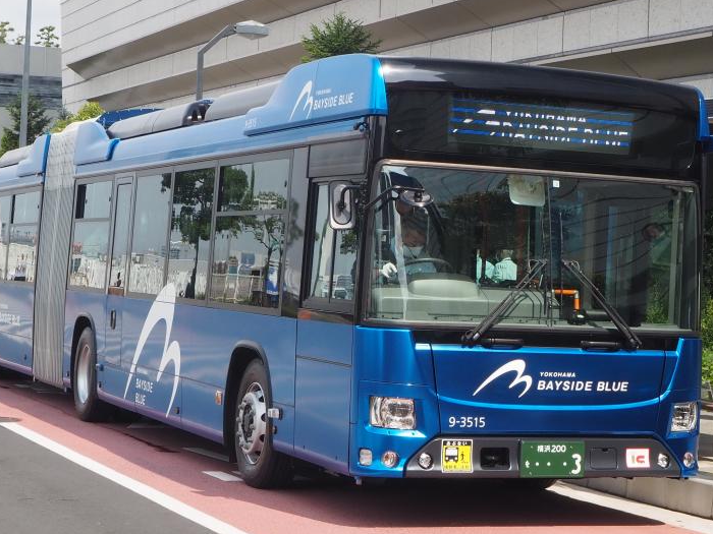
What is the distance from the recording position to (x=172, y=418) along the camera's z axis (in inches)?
527

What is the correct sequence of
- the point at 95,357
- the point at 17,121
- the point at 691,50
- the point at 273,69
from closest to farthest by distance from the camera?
the point at 95,357, the point at 691,50, the point at 273,69, the point at 17,121

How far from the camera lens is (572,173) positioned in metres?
9.89

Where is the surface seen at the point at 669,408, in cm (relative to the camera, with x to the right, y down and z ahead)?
(215, 98, 1010)

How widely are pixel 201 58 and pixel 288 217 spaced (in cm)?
2169

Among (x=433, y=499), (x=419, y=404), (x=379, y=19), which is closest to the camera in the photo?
(x=419, y=404)

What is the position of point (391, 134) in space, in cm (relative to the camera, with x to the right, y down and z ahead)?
(23, -86, 962)

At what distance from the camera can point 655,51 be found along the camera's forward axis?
28484 millimetres

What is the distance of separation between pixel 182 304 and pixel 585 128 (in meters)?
4.62

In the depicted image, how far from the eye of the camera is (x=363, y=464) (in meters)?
9.53

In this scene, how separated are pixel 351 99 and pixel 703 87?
746 inches

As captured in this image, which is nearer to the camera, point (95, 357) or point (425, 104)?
point (425, 104)

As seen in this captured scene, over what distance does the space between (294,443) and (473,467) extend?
1.60m

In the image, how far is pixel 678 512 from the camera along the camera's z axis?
36.4ft

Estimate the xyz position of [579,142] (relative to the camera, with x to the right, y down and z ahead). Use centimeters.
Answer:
(151, -84, 994)

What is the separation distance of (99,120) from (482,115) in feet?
27.4

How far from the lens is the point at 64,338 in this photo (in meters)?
17.1

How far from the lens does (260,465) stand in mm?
11210

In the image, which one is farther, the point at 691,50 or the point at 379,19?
the point at 379,19

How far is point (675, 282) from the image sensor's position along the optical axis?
33.1 ft

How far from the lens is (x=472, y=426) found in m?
9.57

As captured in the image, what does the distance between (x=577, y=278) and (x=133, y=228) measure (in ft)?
20.7
